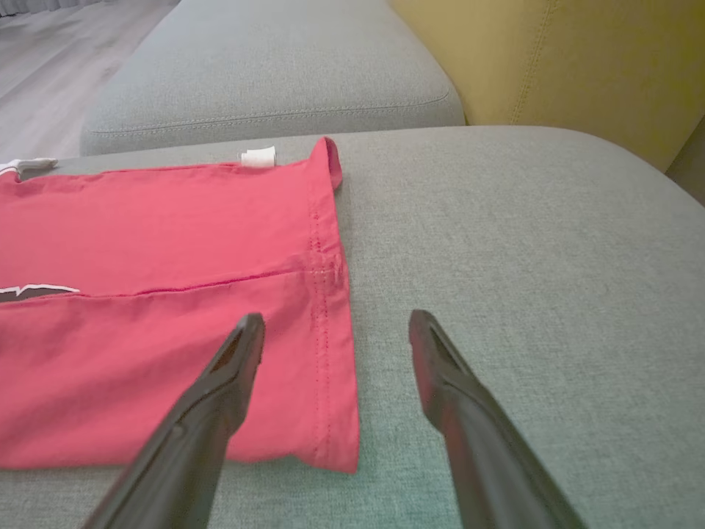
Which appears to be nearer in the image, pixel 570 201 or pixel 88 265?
pixel 88 265

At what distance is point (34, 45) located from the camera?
6.656 ft

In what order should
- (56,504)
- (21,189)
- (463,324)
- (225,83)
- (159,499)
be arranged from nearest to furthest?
1. (159,499)
2. (56,504)
3. (463,324)
4. (21,189)
5. (225,83)

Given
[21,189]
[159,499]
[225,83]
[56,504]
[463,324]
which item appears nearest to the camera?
[159,499]

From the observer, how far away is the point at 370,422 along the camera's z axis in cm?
15.1

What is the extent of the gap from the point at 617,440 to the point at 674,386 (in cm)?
4.7

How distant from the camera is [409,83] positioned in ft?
1.687

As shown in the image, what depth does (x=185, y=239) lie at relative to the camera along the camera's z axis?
0.227 meters

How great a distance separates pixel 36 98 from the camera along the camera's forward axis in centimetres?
143.6

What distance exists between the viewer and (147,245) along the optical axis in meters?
0.222

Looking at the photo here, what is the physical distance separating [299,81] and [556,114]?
0.333 meters

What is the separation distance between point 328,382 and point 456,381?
85mm

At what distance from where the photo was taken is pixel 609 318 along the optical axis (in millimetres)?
195

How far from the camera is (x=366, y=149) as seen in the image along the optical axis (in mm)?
328

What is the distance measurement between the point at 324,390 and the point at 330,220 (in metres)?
0.107

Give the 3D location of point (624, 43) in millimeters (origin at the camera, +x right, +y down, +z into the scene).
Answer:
(303, -246, 425)

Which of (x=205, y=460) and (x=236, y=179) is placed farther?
(x=236, y=179)

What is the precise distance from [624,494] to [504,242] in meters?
0.143

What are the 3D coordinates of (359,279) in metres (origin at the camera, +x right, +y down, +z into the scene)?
(0.004, 0.009, 0.206)

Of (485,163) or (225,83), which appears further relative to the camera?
(225,83)

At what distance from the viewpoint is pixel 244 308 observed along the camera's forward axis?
0.178 m

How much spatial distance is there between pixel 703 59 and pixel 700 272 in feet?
1.269

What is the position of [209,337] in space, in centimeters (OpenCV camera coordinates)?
(-6.7, 3.4, 16.4)
